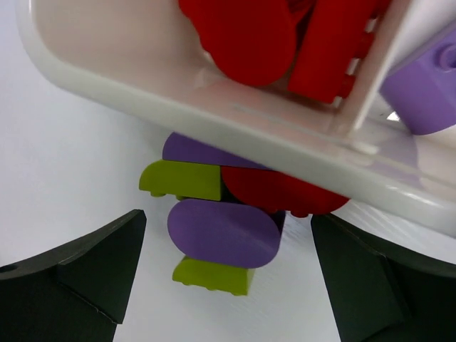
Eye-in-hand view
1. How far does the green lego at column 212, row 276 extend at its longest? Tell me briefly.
4.5 centimetres, roughly.
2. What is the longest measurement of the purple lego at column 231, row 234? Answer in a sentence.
I'd put the purple lego at column 231, row 234 at 6.2 centimetres.
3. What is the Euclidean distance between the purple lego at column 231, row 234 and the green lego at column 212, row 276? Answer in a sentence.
I get 3.2 centimetres.
